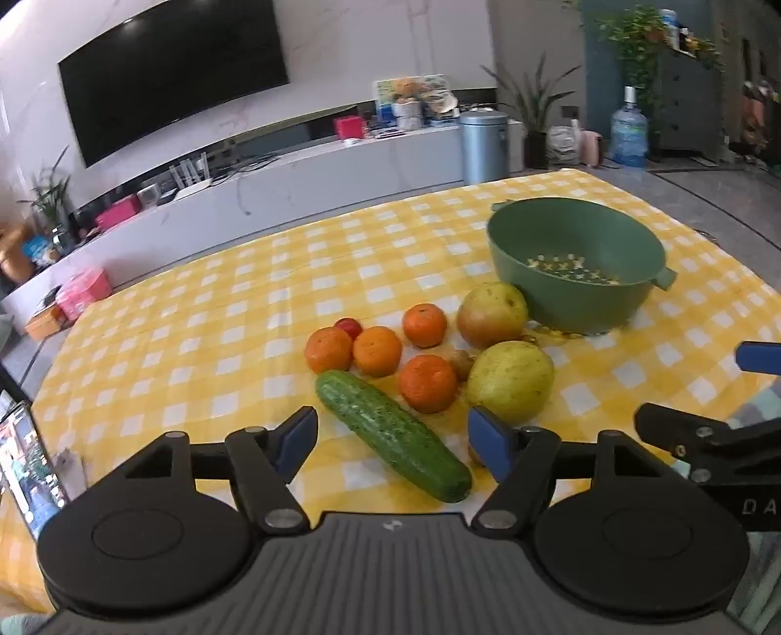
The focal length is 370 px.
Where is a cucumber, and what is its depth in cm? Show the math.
Pixel: (402, 439)
Edge pixels: (377, 453), (411, 414)
Size in the image = √((411 − 377)² + (453 − 414)²) = 52 px
Actual size ≈ 3.6 cm
Distance = focal length × actual size / size in the image = 370 × 3.6 / 52 = 25.6 cm
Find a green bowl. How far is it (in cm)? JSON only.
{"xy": [584, 263], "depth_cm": 41.3}
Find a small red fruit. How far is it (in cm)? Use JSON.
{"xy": [348, 325], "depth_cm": 36.0}
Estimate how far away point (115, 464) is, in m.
0.28
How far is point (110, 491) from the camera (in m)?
0.06
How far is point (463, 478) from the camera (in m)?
0.21
